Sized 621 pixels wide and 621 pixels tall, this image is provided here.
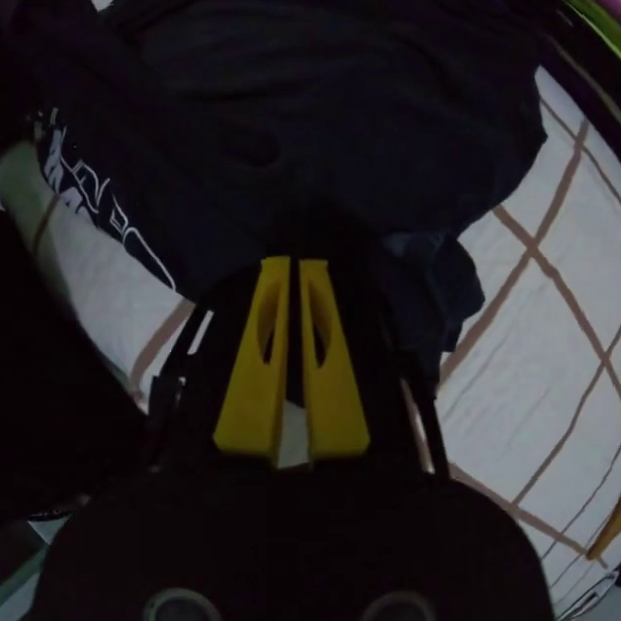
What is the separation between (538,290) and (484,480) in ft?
0.789

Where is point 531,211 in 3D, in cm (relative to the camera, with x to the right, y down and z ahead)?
(27.3, -11.7, 26.5)

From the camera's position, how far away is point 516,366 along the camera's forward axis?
0.271m

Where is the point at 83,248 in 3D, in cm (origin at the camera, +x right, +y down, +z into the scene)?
(-27.0, -7.1, 25.8)

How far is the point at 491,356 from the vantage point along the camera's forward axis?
270 millimetres

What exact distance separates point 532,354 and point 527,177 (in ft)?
0.714

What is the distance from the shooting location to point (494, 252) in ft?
0.872

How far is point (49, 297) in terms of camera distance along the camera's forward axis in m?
0.269

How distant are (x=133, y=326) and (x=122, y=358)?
0.042 m

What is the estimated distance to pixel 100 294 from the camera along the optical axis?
10.34 inches

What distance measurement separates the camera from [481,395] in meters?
0.271

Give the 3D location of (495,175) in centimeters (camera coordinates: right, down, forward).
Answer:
(20.8, -14.5, 24.7)

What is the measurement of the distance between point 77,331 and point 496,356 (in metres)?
0.501

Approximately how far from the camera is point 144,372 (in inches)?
10.53

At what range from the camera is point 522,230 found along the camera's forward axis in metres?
0.266

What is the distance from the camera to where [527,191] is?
264mm
